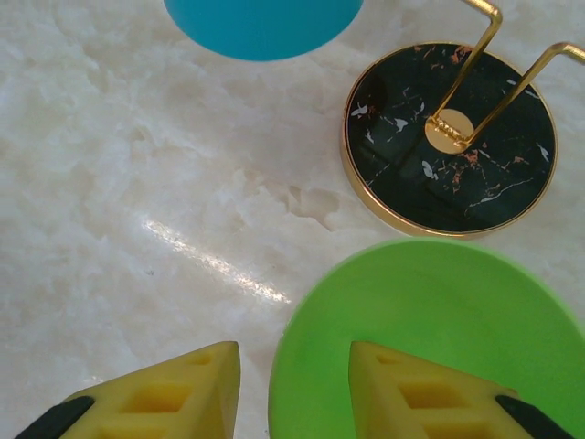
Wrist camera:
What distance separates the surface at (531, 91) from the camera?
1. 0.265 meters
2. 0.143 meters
1.
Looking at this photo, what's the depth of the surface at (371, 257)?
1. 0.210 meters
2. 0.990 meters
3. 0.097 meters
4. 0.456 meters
3.
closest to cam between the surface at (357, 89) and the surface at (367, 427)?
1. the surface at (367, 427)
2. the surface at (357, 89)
1.
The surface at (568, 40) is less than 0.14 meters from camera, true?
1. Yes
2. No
2.
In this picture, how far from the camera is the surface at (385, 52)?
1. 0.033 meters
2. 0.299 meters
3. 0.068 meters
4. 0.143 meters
2.
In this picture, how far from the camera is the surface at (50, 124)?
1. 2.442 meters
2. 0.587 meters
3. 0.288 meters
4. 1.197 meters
3.
